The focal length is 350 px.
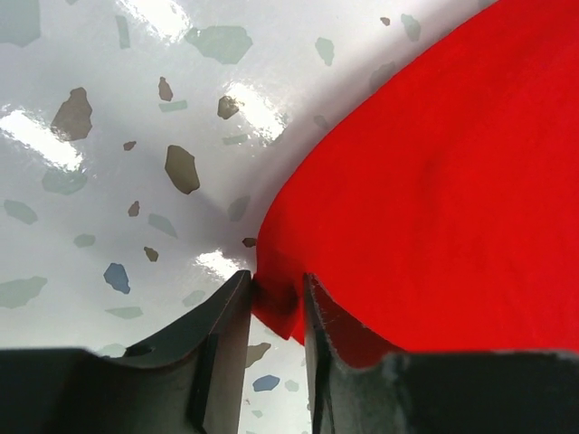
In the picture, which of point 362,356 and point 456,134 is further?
point 456,134

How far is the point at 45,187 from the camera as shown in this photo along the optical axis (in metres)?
0.13

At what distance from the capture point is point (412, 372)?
0.03 m

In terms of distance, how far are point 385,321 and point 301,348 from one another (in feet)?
0.17

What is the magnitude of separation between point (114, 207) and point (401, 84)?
13.7 centimetres

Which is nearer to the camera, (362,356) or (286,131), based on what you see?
(362,356)

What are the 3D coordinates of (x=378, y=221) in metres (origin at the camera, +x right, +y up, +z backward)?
(0.041, -0.001, -0.175)

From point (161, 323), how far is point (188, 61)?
11.7cm

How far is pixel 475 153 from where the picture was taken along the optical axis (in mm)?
177

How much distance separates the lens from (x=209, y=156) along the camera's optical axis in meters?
0.15

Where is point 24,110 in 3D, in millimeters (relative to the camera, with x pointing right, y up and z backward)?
(-95, 38, -122)

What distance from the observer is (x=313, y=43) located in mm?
148

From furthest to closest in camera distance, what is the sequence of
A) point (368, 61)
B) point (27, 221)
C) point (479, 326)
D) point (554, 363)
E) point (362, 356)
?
point (479, 326) > point (368, 61) > point (27, 221) > point (362, 356) > point (554, 363)

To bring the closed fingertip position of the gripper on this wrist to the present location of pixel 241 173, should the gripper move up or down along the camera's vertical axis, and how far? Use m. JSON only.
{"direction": "up", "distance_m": 0.045}

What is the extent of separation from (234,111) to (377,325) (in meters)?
0.13

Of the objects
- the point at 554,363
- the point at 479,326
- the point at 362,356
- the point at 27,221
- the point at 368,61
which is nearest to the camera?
the point at 554,363

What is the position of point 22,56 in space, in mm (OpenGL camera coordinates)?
(-92, 55, -117)

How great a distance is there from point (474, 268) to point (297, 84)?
0.465 ft

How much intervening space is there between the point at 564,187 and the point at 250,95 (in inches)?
7.26

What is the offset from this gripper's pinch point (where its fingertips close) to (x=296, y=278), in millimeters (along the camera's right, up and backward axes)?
(9, -4, -24)

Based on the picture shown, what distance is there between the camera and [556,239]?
209 millimetres

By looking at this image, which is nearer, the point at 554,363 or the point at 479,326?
the point at 554,363

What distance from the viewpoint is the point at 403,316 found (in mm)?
196

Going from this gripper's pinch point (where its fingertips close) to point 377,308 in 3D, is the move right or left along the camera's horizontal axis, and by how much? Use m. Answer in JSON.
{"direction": "right", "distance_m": 0.053}

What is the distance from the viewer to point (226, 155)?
152 mm

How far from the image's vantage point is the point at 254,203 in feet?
0.54

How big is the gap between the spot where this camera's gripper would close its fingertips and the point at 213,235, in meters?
0.04
